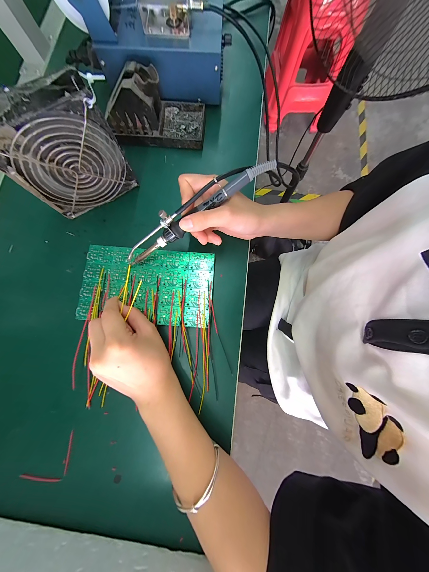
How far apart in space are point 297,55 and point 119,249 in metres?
1.315

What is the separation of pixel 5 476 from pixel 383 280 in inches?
19.91

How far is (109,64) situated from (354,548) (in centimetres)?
60.6

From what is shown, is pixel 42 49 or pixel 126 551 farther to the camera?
pixel 42 49

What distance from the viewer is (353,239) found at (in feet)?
0.827

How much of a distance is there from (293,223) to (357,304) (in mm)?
130

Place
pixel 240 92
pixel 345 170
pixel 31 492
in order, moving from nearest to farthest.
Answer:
pixel 31 492 < pixel 240 92 < pixel 345 170

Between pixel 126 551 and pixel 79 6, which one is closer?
pixel 126 551

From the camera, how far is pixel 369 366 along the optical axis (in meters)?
0.180

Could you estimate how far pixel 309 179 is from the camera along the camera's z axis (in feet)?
3.816

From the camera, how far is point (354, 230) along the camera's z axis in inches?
9.91

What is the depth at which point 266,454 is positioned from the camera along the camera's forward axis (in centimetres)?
92.3

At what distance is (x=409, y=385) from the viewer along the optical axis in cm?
15.2

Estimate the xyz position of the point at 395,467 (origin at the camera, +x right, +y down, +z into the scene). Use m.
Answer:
(0.155, 0.155, 0.155)

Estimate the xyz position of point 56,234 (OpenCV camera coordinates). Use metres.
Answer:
(-0.237, -0.078, 0.272)

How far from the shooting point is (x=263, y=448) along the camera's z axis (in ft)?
3.009

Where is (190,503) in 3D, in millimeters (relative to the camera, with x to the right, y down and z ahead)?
(-23, 207, 173)

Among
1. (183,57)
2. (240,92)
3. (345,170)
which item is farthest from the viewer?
(345,170)

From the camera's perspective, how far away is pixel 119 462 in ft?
0.862

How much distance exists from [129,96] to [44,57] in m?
0.271

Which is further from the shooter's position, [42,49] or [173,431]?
[42,49]

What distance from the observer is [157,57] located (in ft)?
0.851

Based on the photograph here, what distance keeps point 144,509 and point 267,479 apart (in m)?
0.986
